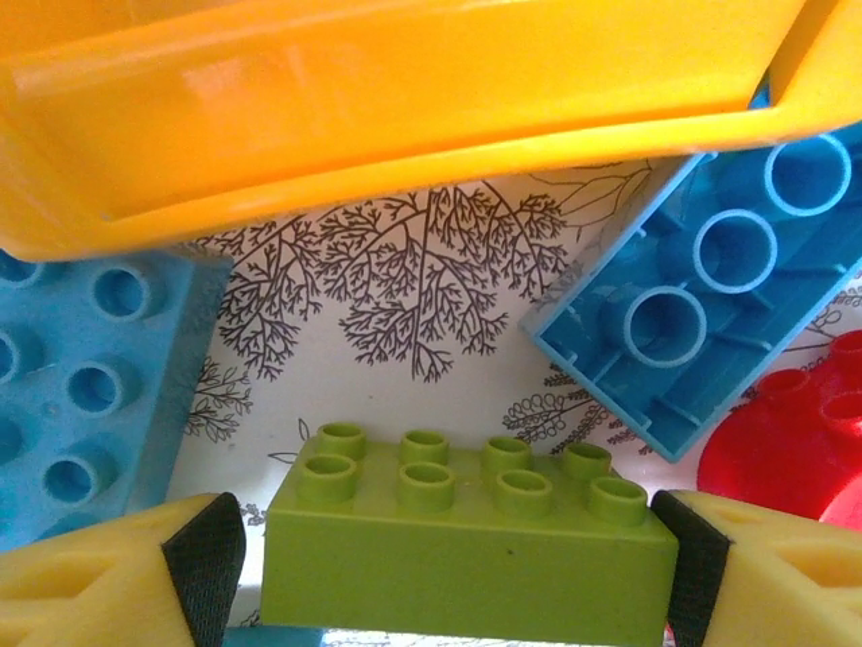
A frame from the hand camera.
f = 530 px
### To keep a tool well away from the lime green lego @ (420,535), on which side of the blue lego @ (105,337) should it wait, right or left in the image?
Left.

### Which side of the lime green lego @ (420,535) would I tap, right or left as seen in the image, to move it farther from the blue lego @ (105,337)?
Left.

